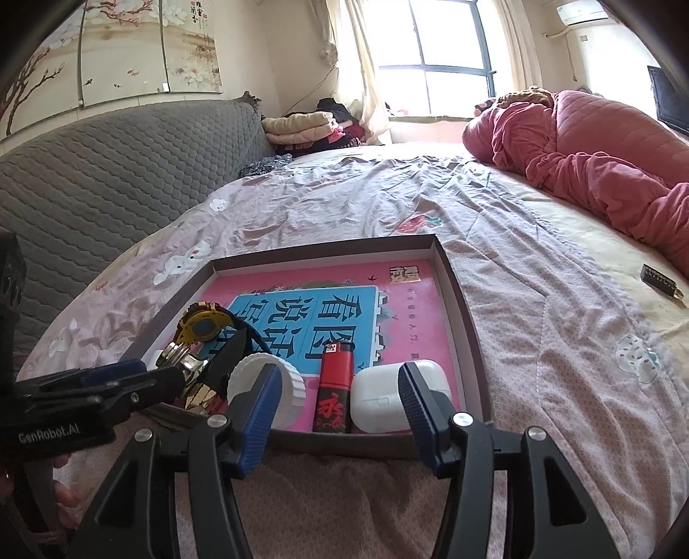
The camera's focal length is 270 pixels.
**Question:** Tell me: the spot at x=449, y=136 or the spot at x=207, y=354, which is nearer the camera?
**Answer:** the spot at x=207, y=354

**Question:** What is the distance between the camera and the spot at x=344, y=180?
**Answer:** roughly 674 millimeters

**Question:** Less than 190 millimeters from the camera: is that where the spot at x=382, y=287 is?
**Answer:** no

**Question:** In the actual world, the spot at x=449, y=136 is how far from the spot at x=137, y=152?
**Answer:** roughly 2719 millimeters

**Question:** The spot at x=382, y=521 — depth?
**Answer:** roughly 101 millimeters

